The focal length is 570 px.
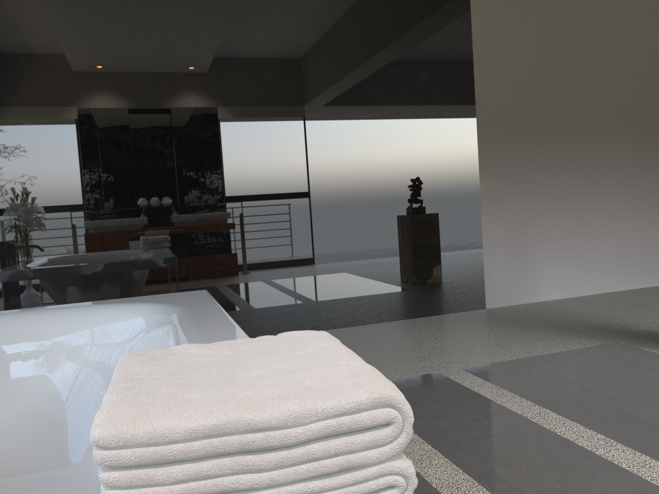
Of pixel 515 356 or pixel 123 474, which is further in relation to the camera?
pixel 515 356

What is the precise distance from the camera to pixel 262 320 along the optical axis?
368 centimetres

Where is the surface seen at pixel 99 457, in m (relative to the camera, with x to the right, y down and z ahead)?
(-0.20, 0.19, 0.49)

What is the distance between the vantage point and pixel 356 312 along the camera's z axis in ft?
12.7

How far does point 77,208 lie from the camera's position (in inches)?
131

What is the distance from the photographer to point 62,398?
1997 millimetres

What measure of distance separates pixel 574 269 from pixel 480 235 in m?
0.88

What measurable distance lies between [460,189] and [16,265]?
289 centimetres

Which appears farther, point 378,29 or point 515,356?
point 378,29

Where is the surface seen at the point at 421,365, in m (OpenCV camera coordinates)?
(0.46, 0.62, 2.84)

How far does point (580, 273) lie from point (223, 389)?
437 centimetres

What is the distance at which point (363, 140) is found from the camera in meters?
3.85

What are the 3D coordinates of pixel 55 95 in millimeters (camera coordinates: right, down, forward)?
(-1569, -834, 3262)

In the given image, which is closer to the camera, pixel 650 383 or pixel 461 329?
pixel 650 383

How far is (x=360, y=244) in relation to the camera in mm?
3869

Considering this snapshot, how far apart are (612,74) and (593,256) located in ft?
4.71

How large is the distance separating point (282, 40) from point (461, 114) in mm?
1362

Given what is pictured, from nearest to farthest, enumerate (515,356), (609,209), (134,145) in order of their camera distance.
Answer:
1. (515,356)
2. (134,145)
3. (609,209)

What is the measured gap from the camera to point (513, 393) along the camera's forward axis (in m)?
2.35

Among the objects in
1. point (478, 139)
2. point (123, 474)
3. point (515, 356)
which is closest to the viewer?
point (123, 474)

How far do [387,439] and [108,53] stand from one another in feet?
11.0

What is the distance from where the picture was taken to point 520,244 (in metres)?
4.27

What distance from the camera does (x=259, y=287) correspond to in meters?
3.67
